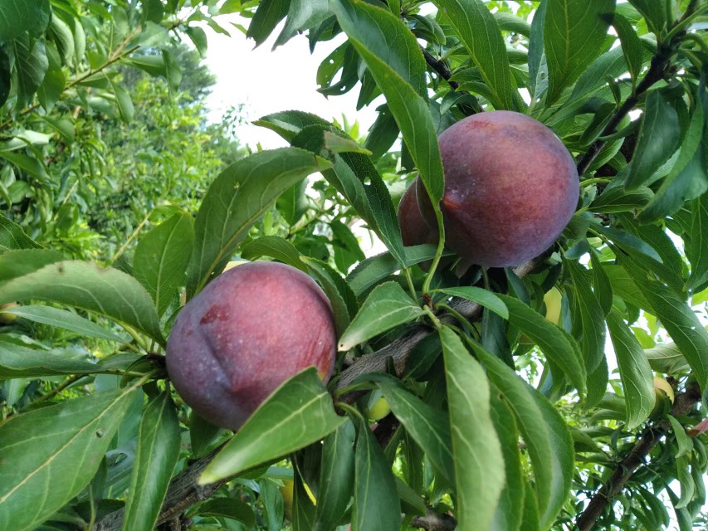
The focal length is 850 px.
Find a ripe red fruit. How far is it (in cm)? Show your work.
Pixel: (248, 340)
Edges: (178, 392), (318, 287)
Size in pixels = √((318 − 178)² + (392 − 287)²) = 175 px
True size ≈ 6.1 cm
Distance = focal length × true size / size in pixels = 850 × 6.1 / 175 = 29.6 cm
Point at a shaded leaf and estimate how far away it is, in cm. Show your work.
Pixel: (283, 420)
Edges: (200, 483), (326, 392)
Size in pixels = √((326 − 200)² + (483 − 392)²) = 155 px
True size ≈ 4.6 cm
Distance = focal length × true size / size in pixels = 850 × 4.6 / 155 = 25.2 cm
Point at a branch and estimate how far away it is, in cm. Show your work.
Pixel: (626, 108)
Edges: (578, 172), (669, 48)
Size in pixels = √((669 − 578)² + (172 − 48)²) = 154 px
True size ≈ 6.1 cm
Distance = focal length × true size / size in pixels = 850 × 6.1 / 154 = 33.7 cm
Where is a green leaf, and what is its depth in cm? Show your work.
Pixel: (242, 206)
Edges: (187, 290), (292, 148)
Size in pixels = √((292 − 187)² + (290 − 148)²) = 177 px
True size ≈ 6.4 cm
Distance = focal length × true size / size in pixels = 850 × 6.4 / 177 = 30.7 cm
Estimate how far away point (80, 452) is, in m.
0.298
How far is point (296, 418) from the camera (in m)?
0.259
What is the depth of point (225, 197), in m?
0.308
